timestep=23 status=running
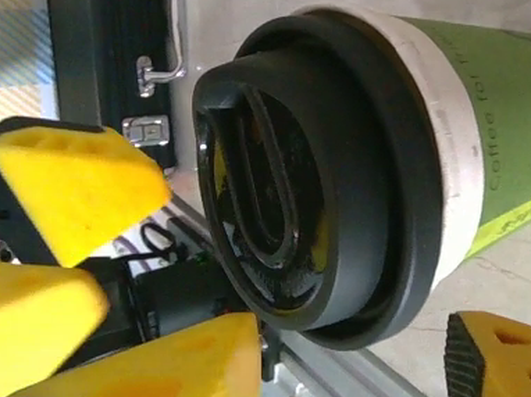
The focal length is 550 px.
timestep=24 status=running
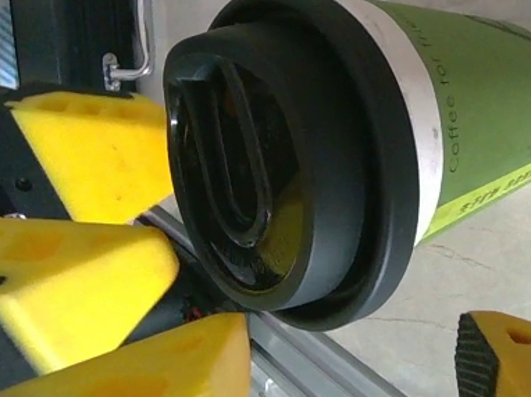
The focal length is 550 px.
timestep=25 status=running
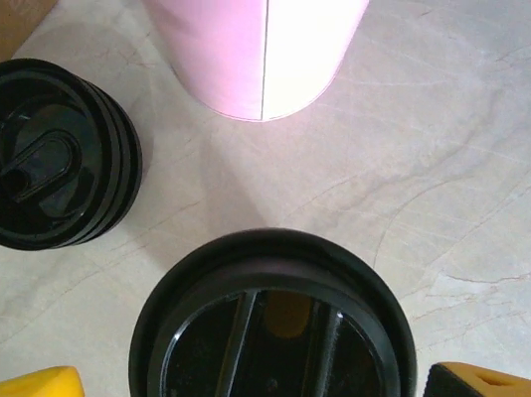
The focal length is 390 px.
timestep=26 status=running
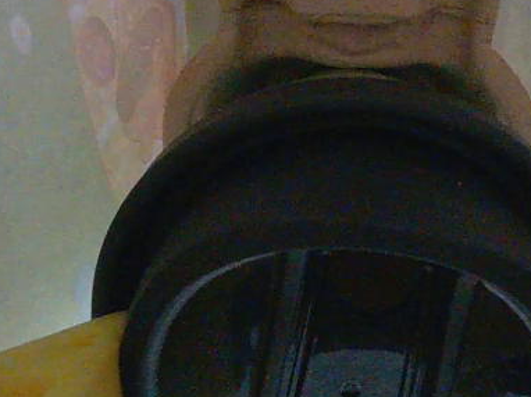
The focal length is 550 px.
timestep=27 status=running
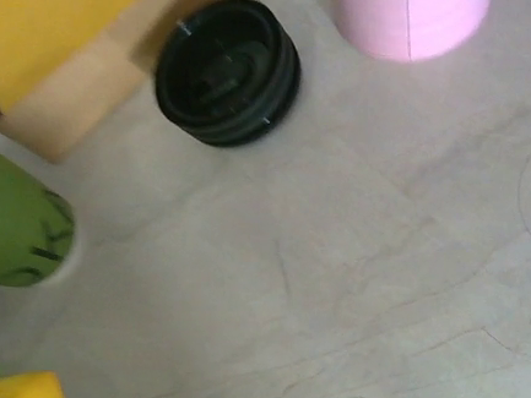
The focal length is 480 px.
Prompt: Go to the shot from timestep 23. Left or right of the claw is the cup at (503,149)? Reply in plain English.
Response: Right, as far as I can tell.

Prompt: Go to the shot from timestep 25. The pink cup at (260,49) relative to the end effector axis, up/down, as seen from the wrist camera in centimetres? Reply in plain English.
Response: 7.2 cm up in the tool frame.

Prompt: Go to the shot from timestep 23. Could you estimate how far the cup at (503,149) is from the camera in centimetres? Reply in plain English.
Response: 13.1 cm, roughly.

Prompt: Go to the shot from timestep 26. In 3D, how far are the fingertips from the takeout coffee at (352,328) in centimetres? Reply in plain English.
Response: About 1.8 cm straight-line.

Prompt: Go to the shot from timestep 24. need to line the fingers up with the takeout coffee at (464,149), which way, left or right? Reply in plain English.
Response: Looks like right.

